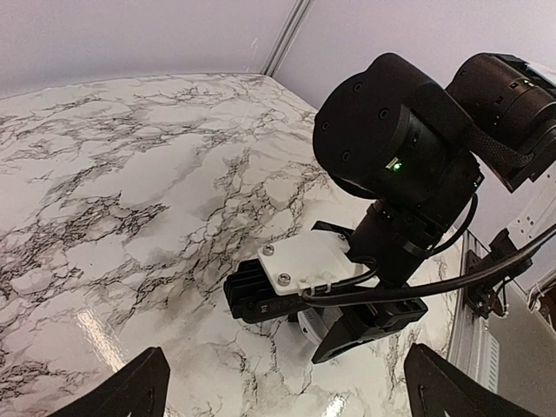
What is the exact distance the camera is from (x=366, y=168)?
126 mm

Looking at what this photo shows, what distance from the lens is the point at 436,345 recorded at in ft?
1.104

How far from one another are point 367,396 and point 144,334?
8.55 inches

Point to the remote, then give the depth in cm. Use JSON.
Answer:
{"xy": [314, 327], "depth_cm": 23.0}

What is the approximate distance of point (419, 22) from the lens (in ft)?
1.859

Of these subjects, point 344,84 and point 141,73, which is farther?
point 141,73

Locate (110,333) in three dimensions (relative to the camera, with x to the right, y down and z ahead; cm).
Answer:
(-13.6, 9.3, 19.0)

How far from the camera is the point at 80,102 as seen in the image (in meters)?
0.356

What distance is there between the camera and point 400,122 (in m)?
0.116

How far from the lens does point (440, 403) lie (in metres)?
0.068

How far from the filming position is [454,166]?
0.499 feet

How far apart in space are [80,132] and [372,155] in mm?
374

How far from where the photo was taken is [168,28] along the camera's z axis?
480mm

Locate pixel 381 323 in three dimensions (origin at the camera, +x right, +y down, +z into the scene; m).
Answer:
(0.064, 0.071, 0.175)

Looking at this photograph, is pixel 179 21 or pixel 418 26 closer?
pixel 179 21

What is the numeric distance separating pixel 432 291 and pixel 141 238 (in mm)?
252

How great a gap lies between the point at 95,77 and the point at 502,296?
0.953 meters

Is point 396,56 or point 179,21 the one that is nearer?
point 396,56
